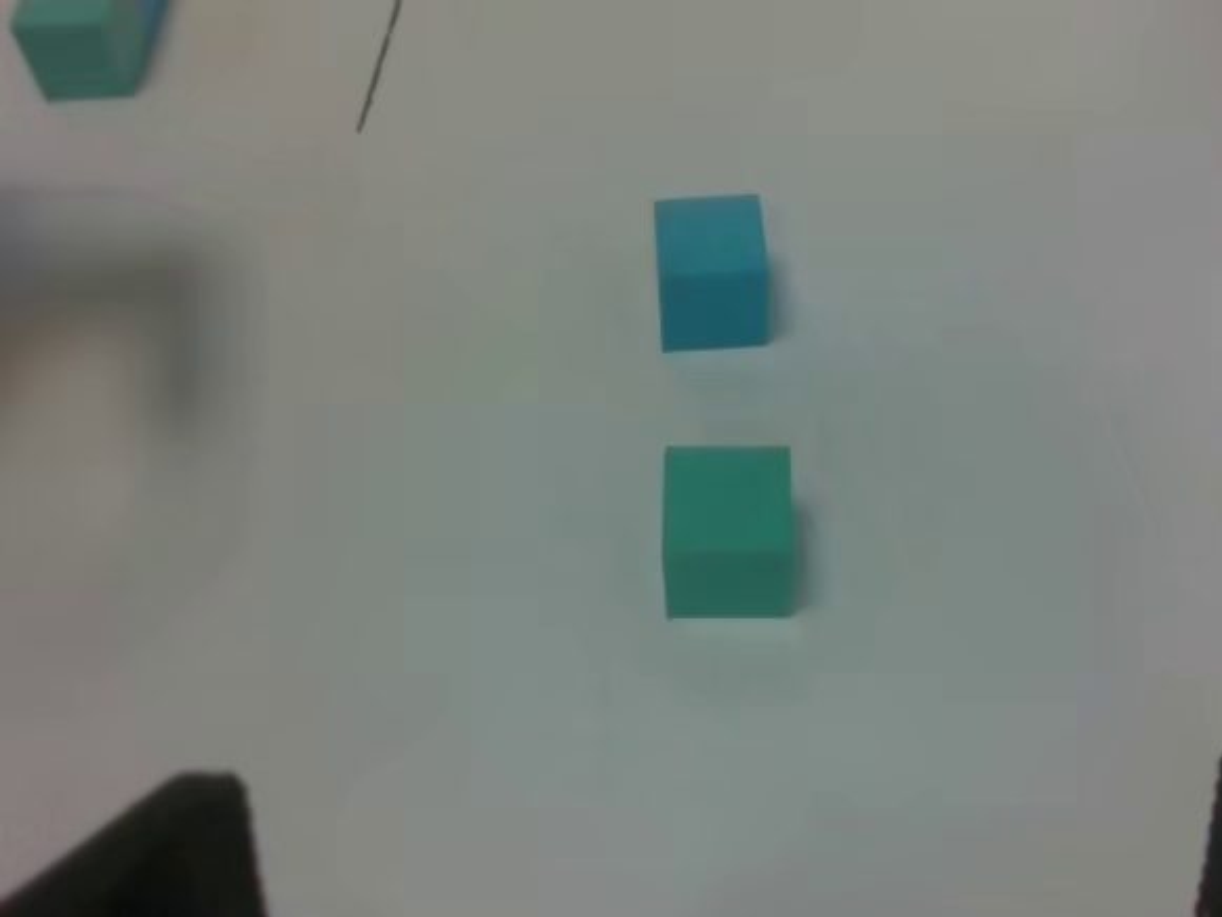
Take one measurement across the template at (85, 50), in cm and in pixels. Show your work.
Physical size ≈ 5.8 cm
Endpoints: (22, 50), (154, 50)
Size in pixels = 154 − 22 = 132 px
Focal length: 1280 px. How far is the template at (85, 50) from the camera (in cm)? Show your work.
Depth = focal length × physical size / size in pixels = 1280 × 5.8 / 132 = 56.2 cm
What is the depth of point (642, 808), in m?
0.372
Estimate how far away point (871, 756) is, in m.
0.382
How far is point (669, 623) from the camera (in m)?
0.411
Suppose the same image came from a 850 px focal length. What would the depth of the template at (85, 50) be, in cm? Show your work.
Depth = focal length × physical size / size in pixels = 850 × 5.8 / 132 = 37.3 cm
